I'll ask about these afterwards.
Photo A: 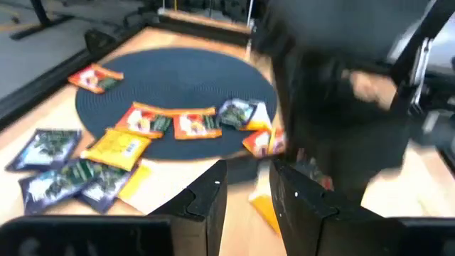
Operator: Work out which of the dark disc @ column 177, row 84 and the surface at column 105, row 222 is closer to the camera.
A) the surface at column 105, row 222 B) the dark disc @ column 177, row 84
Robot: A) the surface at column 105, row 222
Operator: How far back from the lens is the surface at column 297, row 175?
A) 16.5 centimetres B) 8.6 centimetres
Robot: B) 8.6 centimetres
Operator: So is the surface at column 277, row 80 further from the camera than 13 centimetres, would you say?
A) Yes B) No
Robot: A) Yes
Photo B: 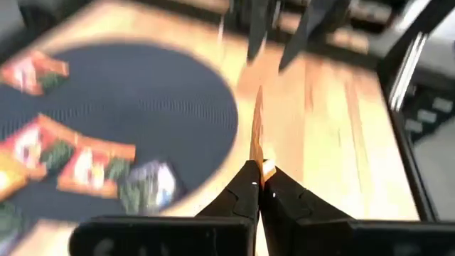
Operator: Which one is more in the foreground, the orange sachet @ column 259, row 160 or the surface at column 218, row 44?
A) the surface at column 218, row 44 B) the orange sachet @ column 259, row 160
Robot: B) the orange sachet @ column 259, row 160
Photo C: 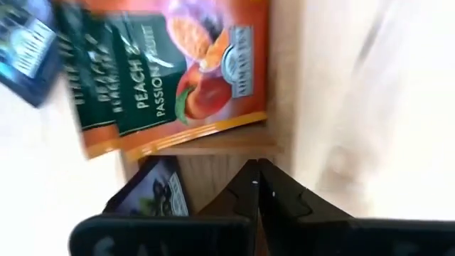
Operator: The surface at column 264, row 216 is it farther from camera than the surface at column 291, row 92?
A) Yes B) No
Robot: B) No
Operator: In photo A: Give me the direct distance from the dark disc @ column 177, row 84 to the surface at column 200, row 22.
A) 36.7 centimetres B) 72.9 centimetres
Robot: A) 36.7 centimetres
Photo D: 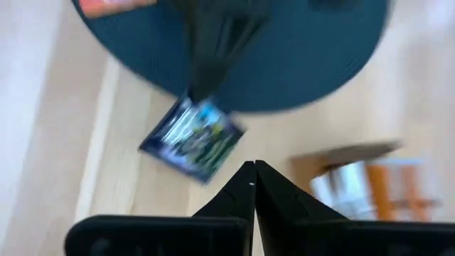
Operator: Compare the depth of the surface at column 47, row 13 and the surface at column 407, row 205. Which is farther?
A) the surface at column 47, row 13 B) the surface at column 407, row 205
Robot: A) the surface at column 47, row 13
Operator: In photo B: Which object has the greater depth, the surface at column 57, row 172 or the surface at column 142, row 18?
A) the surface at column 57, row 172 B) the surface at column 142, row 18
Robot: B) the surface at column 142, row 18
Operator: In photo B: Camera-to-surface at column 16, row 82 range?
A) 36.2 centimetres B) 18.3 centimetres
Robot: A) 36.2 centimetres
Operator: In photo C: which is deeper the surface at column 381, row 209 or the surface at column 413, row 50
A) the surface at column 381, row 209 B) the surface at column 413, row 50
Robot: A) the surface at column 381, row 209
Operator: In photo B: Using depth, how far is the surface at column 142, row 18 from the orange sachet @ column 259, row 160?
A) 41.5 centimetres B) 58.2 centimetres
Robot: B) 58.2 centimetres
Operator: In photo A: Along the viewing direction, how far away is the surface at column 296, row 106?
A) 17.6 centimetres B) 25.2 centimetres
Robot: A) 17.6 centimetres
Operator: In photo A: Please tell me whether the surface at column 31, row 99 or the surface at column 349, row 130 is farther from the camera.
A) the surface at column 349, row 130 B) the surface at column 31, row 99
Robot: B) the surface at column 31, row 99
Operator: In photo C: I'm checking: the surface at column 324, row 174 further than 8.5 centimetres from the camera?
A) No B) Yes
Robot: B) Yes
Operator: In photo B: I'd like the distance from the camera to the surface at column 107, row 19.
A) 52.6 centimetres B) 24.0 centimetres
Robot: A) 52.6 centimetres
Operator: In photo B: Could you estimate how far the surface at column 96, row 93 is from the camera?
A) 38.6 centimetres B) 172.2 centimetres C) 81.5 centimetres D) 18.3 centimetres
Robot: A) 38.6 centimetres
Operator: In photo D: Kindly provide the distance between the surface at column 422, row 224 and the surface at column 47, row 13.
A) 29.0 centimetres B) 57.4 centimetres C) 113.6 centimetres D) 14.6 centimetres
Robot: A) 29.0 centimetres
